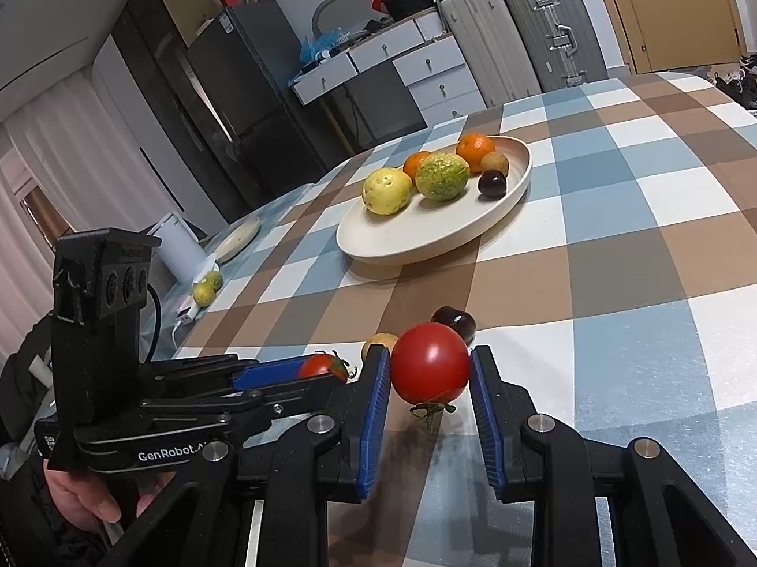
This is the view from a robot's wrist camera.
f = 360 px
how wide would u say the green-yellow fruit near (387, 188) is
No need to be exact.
5 cm, roughly.
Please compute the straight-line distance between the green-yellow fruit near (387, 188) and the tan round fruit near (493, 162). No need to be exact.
They're about 11 cm apart.
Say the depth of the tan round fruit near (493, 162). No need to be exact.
31 cm or so.
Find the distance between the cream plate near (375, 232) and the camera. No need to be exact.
Somewhere near 35 cm.
